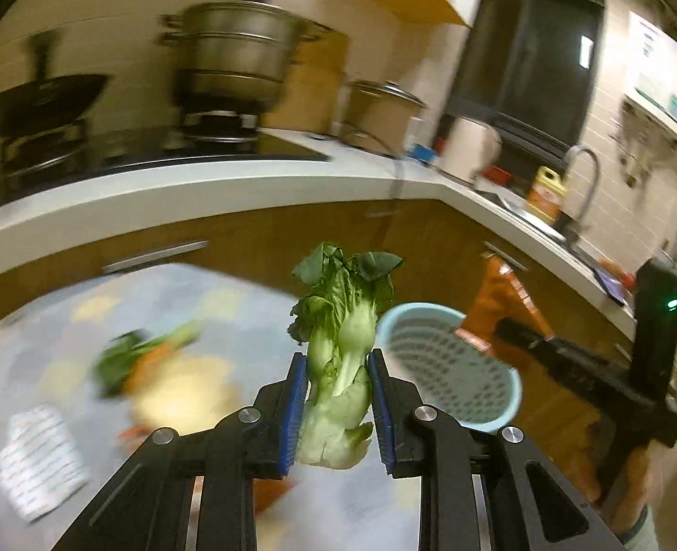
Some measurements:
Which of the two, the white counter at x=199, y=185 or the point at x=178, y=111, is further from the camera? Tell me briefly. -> The point at x=178, y=111 sits farther back.
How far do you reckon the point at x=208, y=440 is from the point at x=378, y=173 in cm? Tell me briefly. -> It's about 60.4 cm.
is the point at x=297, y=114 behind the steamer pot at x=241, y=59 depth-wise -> Yep.
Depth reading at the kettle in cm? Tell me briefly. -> I'd say 83.9 cm.
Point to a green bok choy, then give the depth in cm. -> x=342, y=354, 11.3 cm
